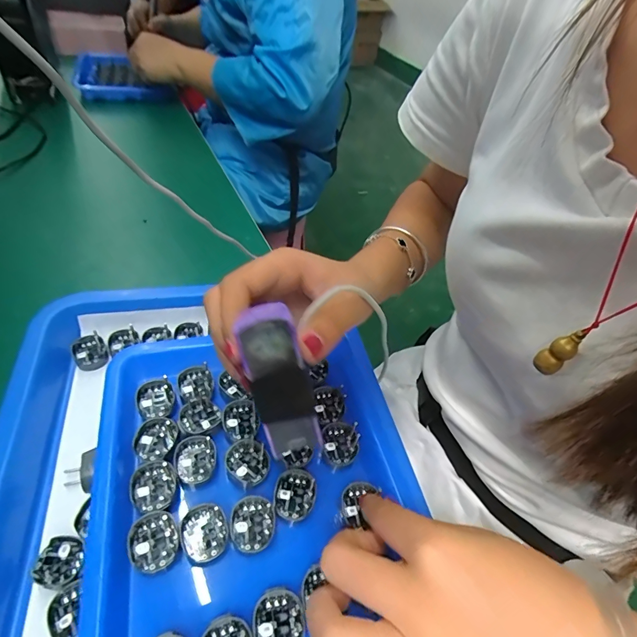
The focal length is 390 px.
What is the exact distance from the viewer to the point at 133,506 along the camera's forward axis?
0.220 meters

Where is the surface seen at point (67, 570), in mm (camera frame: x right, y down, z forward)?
(-142, 143, 221)

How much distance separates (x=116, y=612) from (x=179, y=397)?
12.1 cm

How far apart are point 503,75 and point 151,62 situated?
696 millimetres

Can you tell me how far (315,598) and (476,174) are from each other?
0.239 m

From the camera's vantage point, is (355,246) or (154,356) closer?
(154,356)

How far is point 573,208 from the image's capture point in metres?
0.171

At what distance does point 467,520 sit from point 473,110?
11.47 inches

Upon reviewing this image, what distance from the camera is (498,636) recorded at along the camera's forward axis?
0.469 ft

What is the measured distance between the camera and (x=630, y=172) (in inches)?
5.95

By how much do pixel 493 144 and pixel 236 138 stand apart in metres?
0.723

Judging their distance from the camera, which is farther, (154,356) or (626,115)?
(154,356)

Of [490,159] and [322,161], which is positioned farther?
[322,161]

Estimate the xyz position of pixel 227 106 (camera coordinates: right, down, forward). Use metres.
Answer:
(-0.154, -0.358, 0.658)

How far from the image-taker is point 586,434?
0.496 feet

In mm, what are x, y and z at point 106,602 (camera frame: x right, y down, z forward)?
(-102, 137, 189)

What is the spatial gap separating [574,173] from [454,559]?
170 millimetres

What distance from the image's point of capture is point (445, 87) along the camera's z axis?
26.1 centimetres

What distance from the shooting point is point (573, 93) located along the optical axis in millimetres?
169

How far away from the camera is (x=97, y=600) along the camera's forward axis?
188mm

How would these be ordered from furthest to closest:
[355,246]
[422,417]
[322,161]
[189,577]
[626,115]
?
1. [355,246]
2. [322,161]
3. [422,417]
4. [189,577]
5. [626,115]

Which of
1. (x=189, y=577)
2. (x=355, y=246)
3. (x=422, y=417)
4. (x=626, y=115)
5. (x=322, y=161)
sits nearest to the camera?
(x=626, y=115)

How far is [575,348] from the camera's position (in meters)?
0.170
